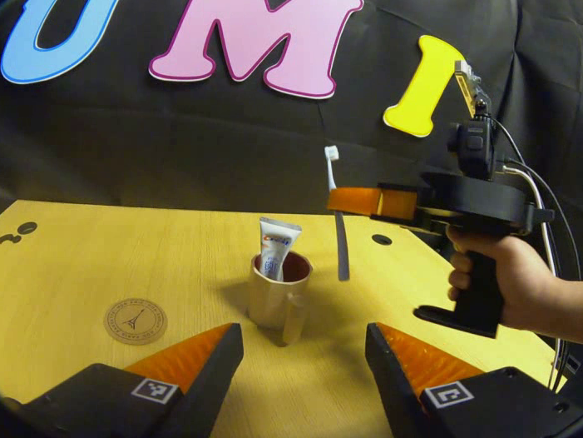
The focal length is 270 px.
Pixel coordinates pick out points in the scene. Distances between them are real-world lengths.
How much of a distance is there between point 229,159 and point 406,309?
47.2cm

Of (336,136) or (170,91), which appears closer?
(170,91)

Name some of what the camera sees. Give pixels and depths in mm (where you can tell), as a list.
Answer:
- round coaster [135, 321]: 282 mm
- cup [277, 296]: 304 mm
- wooden desktop [52, 280]
- toothbrush [343, 253]

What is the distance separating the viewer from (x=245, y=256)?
1.541 feet

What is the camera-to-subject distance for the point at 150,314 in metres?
0.301

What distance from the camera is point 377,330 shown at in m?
0.133

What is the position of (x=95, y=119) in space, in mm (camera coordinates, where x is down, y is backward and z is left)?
(-211, -377, 385)

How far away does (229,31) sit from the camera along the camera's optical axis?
1.148ft

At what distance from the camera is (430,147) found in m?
0.612

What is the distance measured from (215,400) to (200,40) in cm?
52.6

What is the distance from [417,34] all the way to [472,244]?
57.1cm

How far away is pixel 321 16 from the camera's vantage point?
14.36 inches

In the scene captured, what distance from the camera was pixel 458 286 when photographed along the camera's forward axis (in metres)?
0.188

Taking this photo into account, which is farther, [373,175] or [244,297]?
[373,175]

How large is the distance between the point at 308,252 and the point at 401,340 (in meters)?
0.406

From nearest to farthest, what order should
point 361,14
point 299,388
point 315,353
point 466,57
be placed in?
point 299,388 → point 315,353 → point 361,14 → point 466,57

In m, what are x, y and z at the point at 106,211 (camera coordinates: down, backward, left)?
(-0.014, -0.493, 0.414)

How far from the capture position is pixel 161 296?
338 millimetres
